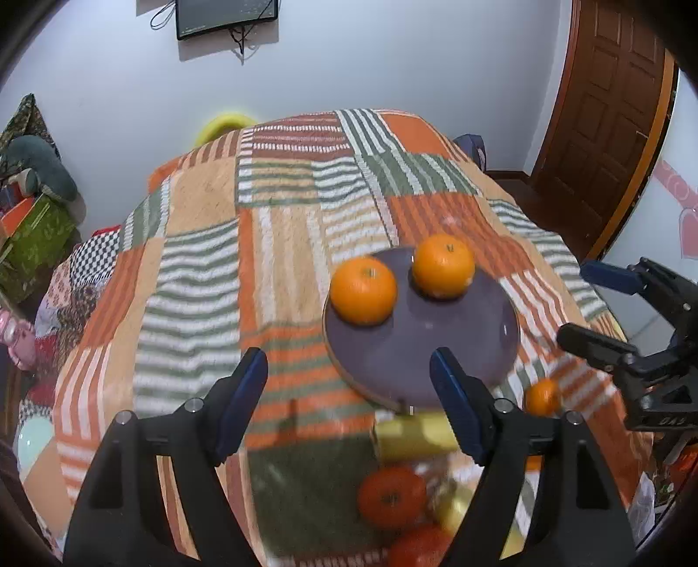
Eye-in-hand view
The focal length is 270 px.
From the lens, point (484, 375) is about 21 cm away.
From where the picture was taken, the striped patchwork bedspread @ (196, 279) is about 29 cm away.
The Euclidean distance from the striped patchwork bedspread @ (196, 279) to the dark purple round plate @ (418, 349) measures 27 cm.
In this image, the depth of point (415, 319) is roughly 26 cm.
